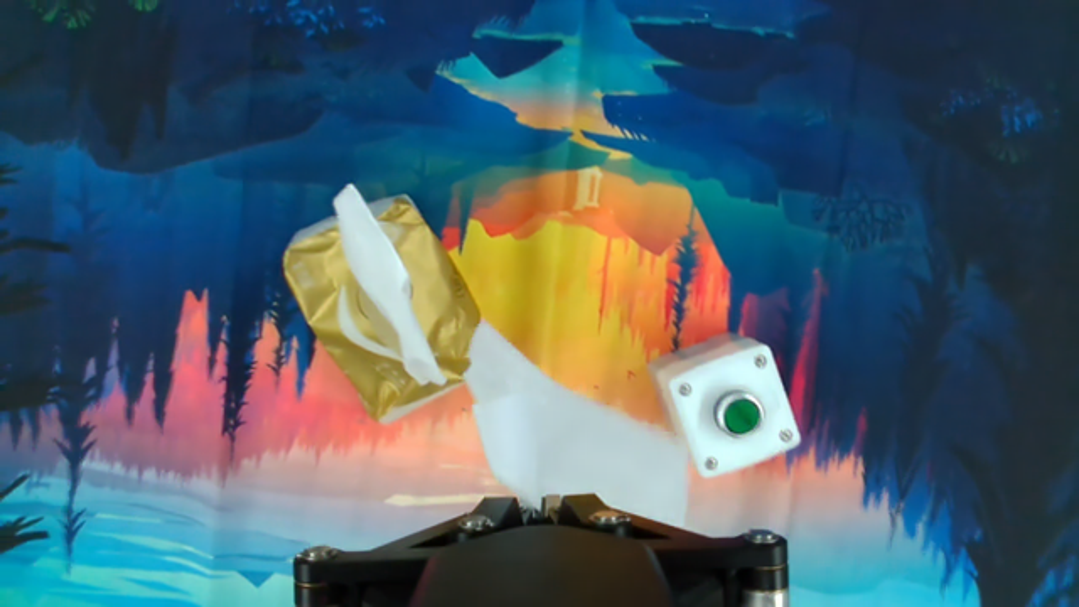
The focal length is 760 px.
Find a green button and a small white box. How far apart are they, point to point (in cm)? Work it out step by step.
Green button: pixel (744, 412), depth ~ 48.0 cm
Small white box: pixel (717, 380), depth ~ 48.8 cm
Offset across the image ~ 2.5 cm
Depth offset = 48.8 - 48.0 = 0.8 cm
Distance = sqrt(offset across the image**2 + depth offset**2) = sqrt(2.5**2 + 0.8**2) = 2.6 cm
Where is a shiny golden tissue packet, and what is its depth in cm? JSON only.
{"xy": [316, 267], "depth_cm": 48.6}
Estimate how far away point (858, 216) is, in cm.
55.7
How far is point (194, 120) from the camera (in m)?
0.516
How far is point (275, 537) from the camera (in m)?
0.549
